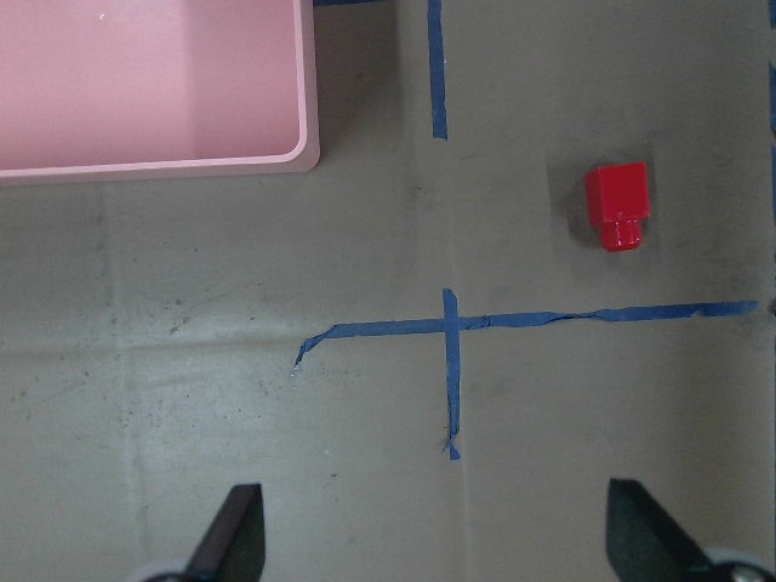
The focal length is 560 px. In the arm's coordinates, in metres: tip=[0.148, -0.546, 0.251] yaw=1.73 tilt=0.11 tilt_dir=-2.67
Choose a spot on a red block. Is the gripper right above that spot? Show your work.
Red block: at (618, 190)
Spot straight below the gripper: (420, 366)
Error right in the image ≈ 0.134 m
Error up in the image ≈ 0.119 m
Image right, in the arm's axes = (cos(yaw), sin(yaw)) = (cos(1.73), sin(1.73)) = (-0.159, 0.987)
Image up, in the arm's axes = (-sin(yaw), cos(yaw)) = (-0.987, -0.159)
Move = error right × image right + error up × image up = 0.134 × (-0.159, 0.987) + 0.119 × (-0.987, -0.159) = (-0.139, 0.113) m
New position = tip + move = (0.148, -0.546) + (-0.139, 0.113) = (0.009, -0.433) m
Length of the move = √((-0.139)² + 0.113²) = 0.179 m
Lined up (within 0.02 m)? 0.179 ≥ 0.02, so no
